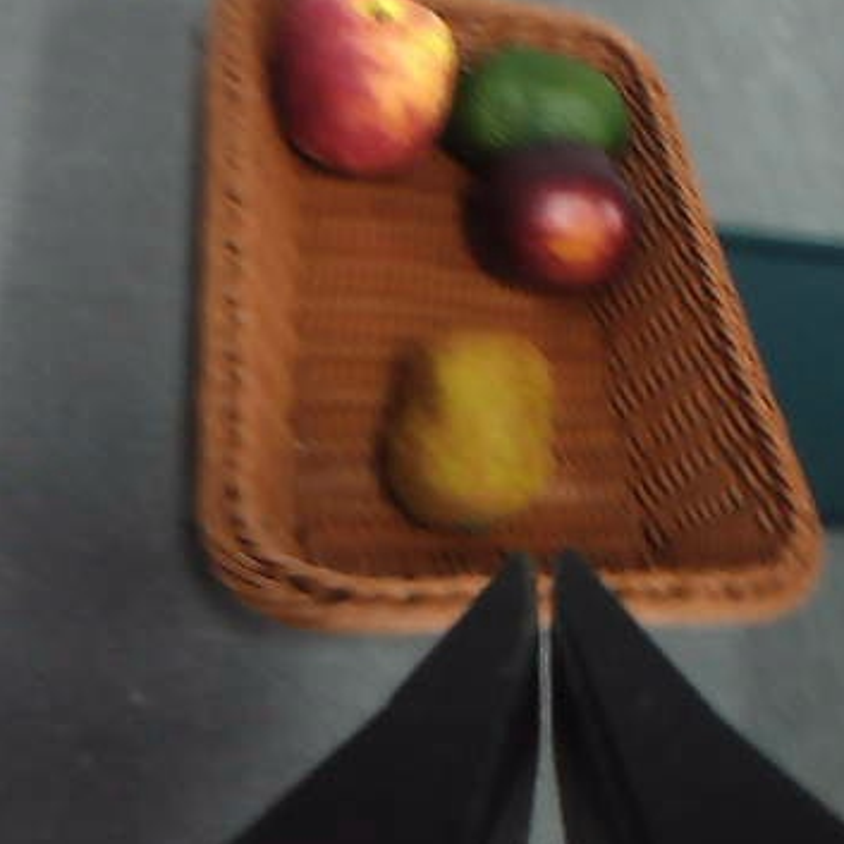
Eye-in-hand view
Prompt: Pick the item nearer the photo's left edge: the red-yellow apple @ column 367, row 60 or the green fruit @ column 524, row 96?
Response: the red-yellow apple

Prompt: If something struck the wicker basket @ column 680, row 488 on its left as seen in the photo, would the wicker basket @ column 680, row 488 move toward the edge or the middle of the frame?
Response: the edge

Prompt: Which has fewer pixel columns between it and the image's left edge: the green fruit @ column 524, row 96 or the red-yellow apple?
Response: the red-yellow apple

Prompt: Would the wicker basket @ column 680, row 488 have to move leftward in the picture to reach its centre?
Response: yes

